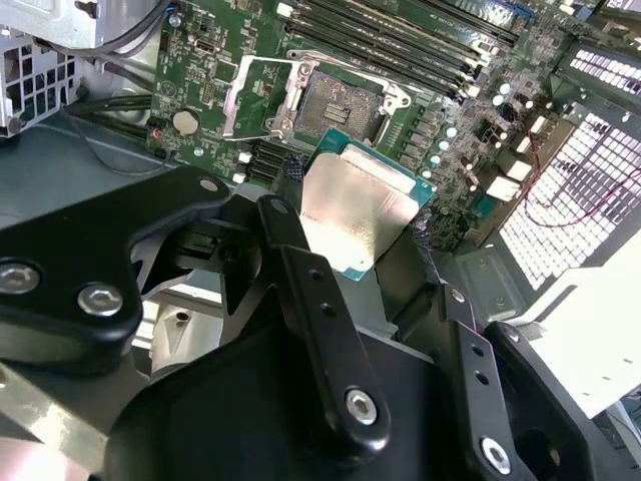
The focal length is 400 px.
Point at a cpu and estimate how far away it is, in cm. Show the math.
Location: (361, 210)
Edge pixels: (304, 175), (398, 237)
Span in pixels = sqrt((398 - 304)^2 + (237 - 175)^2) = 113 px
Actual span: about 4.2 cm
Distance = focal length * actual span / span in pixels = 400 * 4.2 / 113 = 14.9 cm
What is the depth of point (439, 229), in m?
0.383
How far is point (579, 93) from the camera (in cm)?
28.7
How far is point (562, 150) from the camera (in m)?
0.294
